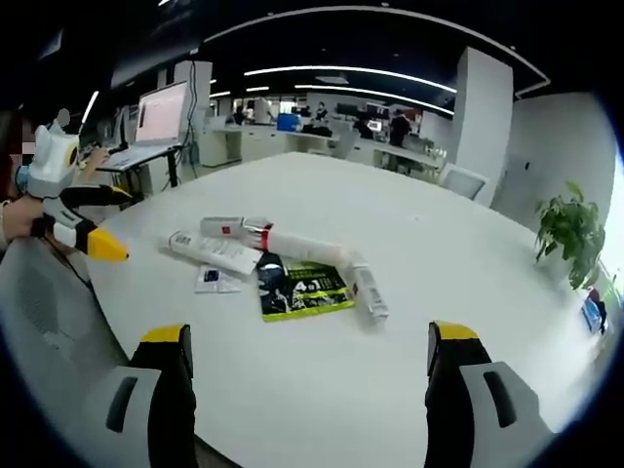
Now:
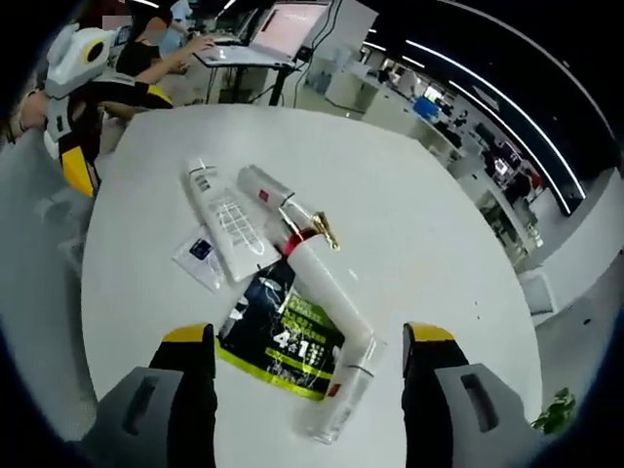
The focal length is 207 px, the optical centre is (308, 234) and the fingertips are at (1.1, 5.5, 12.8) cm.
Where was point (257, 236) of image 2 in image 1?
[242, 247]
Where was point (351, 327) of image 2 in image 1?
[331, 254]
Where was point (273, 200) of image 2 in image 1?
[234, 227]
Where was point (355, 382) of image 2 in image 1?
[359, 274]
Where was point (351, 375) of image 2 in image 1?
[354, 273]
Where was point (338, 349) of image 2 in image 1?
[336, 273]
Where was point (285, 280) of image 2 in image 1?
[275, 260]
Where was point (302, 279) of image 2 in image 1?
[283, 253]
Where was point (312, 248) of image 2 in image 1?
[278, 230]
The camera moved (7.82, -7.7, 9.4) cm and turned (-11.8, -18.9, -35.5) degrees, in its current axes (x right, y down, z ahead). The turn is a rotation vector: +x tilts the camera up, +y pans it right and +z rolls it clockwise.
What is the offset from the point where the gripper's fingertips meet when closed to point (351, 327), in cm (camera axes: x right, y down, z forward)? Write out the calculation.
Same point in image 1: (331, 254)
Lens distortion: too large to triangulate
Depth ≈ 19.0 cm
Right of the camera ≈ 4.3 cm
Down from the camera ≈ 9.3 cm
From the fingertips = (right, down, depth) − fingertips = (4.3, 9.3, 19.0) − (1.1, 5.5, 12.8) = (3.2, 3.8, 6.2) cm
Would the fingertips close on that exact spot? no
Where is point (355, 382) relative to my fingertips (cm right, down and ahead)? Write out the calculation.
Same point in image 1: (359, 274)
Lens distortion: too large to triangulate
Depth ≈ 15.1 cm
Right of the camera ≈ 4.3 cm
Down from the camera ≈ 13.6 cm
From the fingertips = (right, down, depth) − fingertips = (4.3, 13.6, 15.1) − (1.1, 5.5, 12.8) = (3.2, 8.1, 2.3) cm
Would the fingertips close on that exact spot? no
